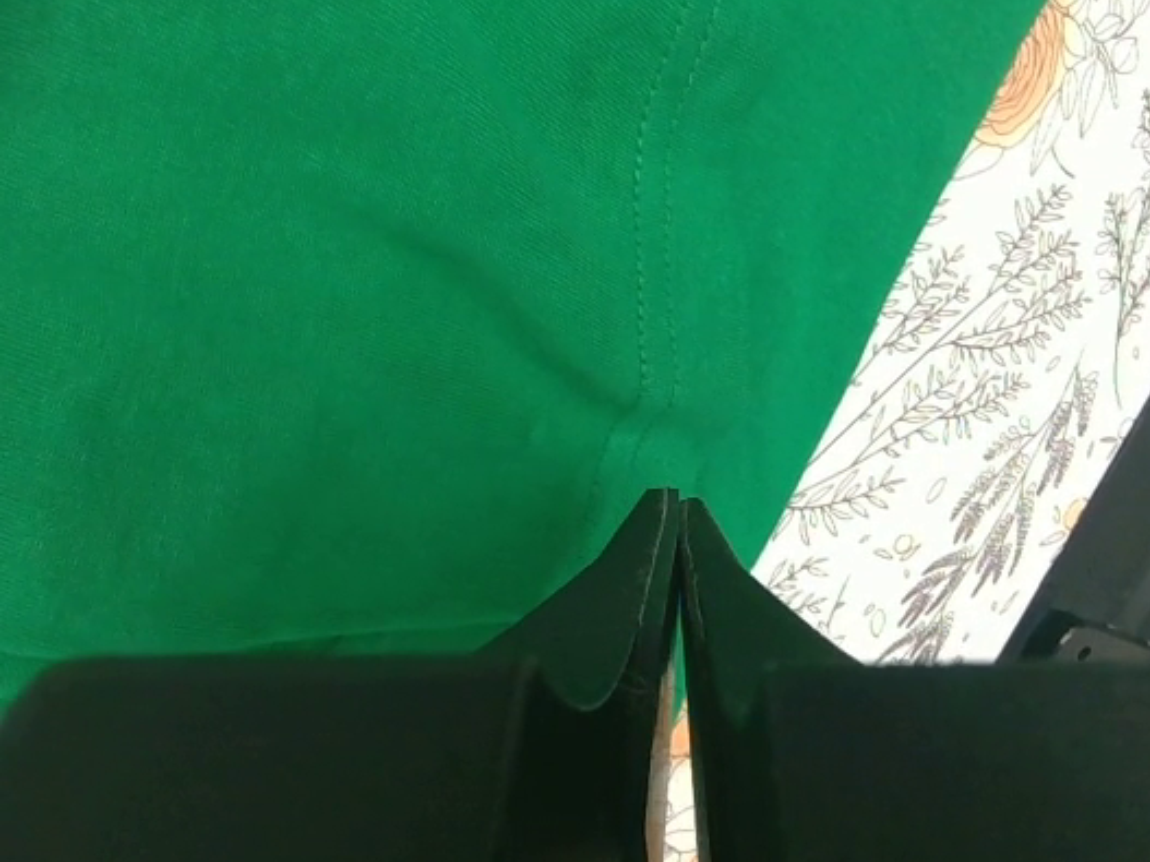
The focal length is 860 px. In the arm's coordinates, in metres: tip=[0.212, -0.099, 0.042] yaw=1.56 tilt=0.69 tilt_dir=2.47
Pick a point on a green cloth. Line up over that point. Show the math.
Green cloth: at (448, 214)
Going straight down, the gripper lands at: (617, 461)
Offset right in the image ≈ -0.030 m
Offset up in the image ≈ 0.050 m
Image right, in the arm's axes = (cos(yaw), sin(yaw)) = (cos(1.56), sin(1.56)) = (0.011, 1.000)
Image up, in the arm's axes = (-sin(yaw), cos(yaw)) = (-1.000, 0.011)
Move = offset right × image right + offset up × image up = -0.030 × (0.011, 1.000) + 0.050 × (-1.000, 0.011) = (-0.050, -0.029) m
Goal = tip + move = (0.212, -0.099) + (-0.050, -0.029) = (0.162, -0.128) m
Length of the move = √((-0.050)² + (-0.029)²) = 0.058 m
Already lined up (within 0.02 m)? 0.058 ≥ 0.02, so no
